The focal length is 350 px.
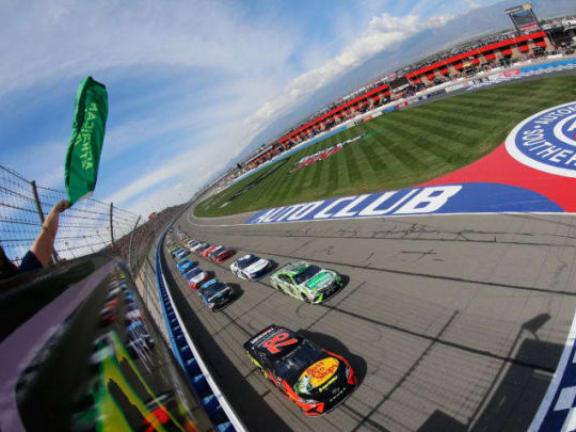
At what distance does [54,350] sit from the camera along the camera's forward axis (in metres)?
1.76

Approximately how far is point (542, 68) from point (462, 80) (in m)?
15.1

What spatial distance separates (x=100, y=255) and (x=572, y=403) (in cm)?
1010

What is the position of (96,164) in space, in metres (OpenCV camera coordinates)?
(-3.45, -0.94, 6.75)

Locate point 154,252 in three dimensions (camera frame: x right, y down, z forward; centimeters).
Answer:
(-1828, 504, 5042)

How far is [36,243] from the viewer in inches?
160

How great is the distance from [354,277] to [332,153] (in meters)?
35.7

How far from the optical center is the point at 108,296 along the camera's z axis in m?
2.83

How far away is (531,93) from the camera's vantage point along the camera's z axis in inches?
1280

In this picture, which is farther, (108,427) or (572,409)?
(572,409)

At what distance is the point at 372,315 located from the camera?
13.2 m

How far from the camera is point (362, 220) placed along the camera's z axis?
922 inches

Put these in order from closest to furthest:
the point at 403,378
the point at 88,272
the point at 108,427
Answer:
the point at 108,427 < the point at 88,272 < the point at 403,378

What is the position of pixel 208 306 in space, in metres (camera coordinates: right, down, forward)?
(-4.29, 5.02, 19.76)

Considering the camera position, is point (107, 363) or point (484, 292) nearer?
point (107, 363)

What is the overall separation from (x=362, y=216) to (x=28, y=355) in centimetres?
2343

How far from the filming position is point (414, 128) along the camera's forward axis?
130ft

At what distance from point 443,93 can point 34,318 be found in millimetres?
63060

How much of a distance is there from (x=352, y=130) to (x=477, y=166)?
39.9m

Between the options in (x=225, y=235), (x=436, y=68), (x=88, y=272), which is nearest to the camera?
(x=88, y=272)

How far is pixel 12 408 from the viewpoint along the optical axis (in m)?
1.29

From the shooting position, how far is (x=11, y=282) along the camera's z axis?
190 centimetres

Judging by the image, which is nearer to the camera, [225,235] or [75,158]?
[75,158]
